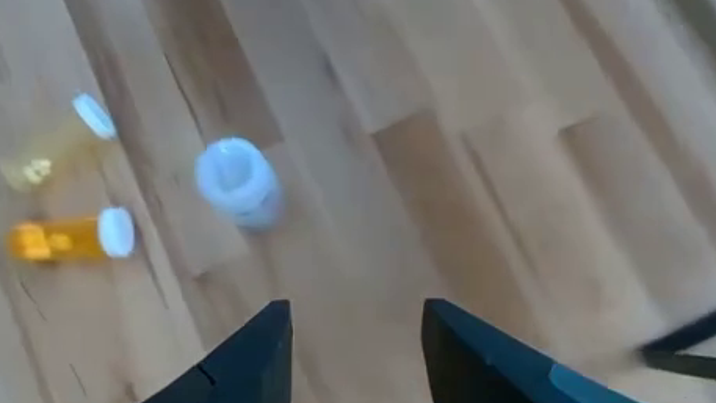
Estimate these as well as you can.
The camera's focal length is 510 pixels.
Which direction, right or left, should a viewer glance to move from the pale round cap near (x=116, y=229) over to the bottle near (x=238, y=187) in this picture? right
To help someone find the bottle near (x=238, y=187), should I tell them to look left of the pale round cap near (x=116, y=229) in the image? no
